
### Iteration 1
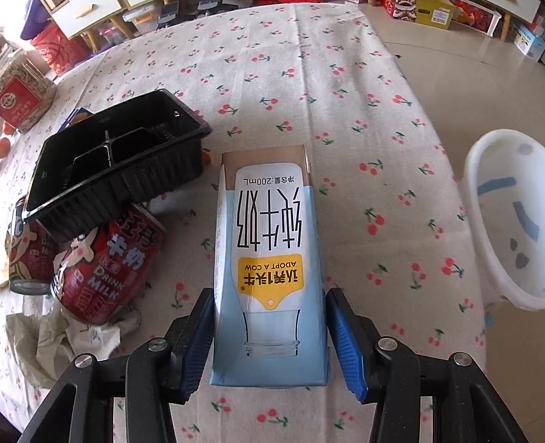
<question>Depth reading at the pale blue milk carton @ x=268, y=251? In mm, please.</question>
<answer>109 millimeters</answer>

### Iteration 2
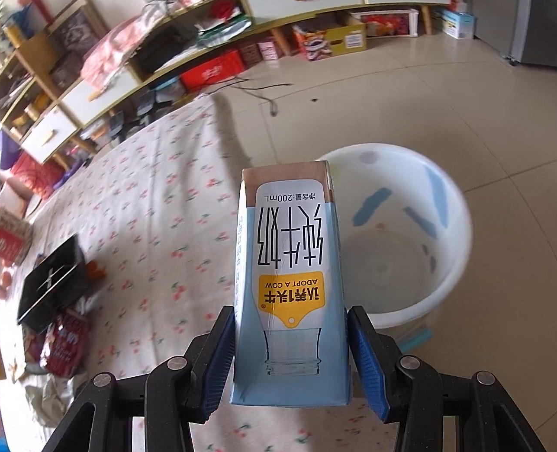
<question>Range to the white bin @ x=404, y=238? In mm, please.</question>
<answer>366 millimeters</answer>
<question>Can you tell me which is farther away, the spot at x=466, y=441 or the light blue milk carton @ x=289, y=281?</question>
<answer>the light blue milk carton @ x=289, y=281</answer>

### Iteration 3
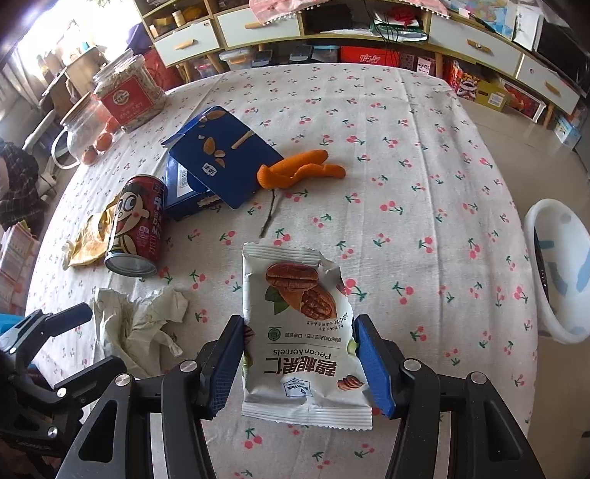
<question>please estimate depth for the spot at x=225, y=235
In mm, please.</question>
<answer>194 millimeters</answer>
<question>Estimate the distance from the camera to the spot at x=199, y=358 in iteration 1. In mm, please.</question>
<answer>79 millimeters</answer>
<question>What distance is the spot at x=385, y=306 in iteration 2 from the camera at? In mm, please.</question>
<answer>341 millimeters</answer>
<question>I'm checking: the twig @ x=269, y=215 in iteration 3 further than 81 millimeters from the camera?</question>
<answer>yes</answer>
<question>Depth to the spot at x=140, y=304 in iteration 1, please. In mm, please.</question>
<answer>164 millimeters</answer>
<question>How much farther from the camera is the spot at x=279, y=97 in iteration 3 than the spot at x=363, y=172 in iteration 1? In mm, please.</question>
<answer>102 millimeters</answer>
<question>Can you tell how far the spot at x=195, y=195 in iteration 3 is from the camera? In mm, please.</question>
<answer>192 millimeters</answer>
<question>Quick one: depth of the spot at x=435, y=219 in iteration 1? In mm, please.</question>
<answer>162 millimeters</answer>
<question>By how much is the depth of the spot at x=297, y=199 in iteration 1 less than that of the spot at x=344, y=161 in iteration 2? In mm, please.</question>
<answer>165 millimeters</answer>
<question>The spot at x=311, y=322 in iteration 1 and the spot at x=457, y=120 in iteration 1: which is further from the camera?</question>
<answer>the spot at x=457, y=120 in iteration 1</answer>
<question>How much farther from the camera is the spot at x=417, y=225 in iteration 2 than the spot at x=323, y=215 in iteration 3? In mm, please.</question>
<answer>135 millimeters</answer>
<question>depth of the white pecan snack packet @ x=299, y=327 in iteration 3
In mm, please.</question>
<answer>111 millimeters</answer>
